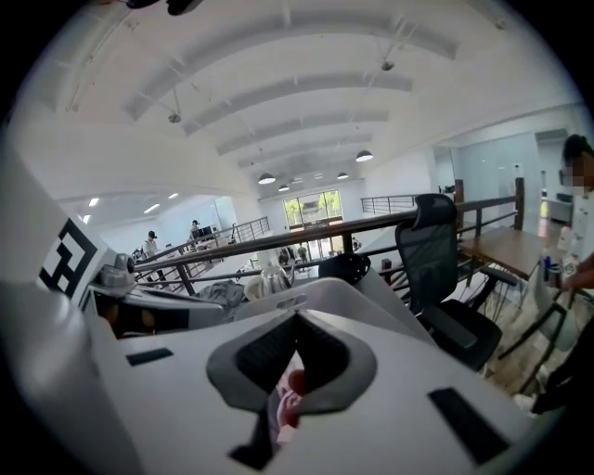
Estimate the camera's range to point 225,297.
0.632 meters.
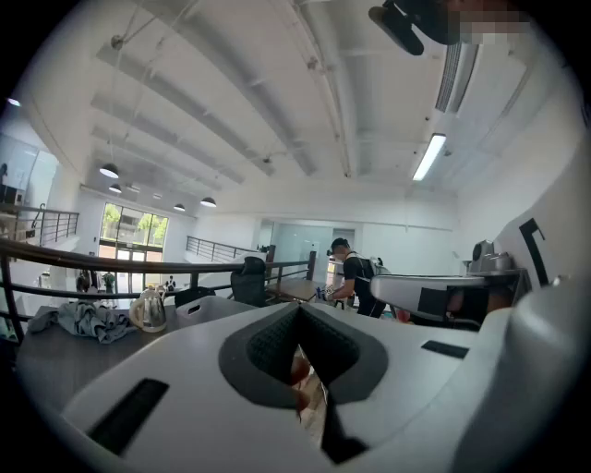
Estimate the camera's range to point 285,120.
2.328 meters.
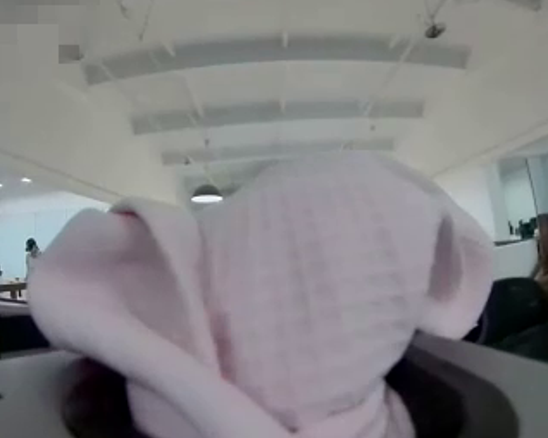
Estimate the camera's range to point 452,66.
2.942 meters.
